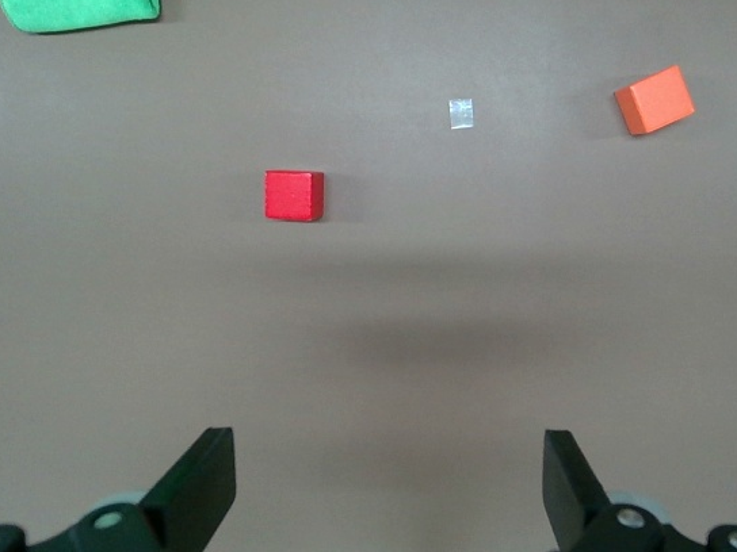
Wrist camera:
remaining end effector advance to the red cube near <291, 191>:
37.6cm
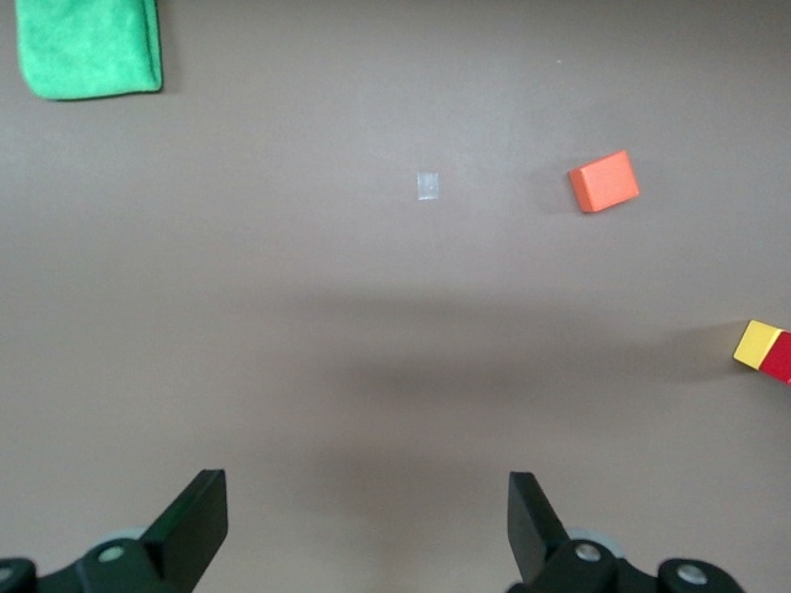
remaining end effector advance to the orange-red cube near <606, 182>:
35.3cm
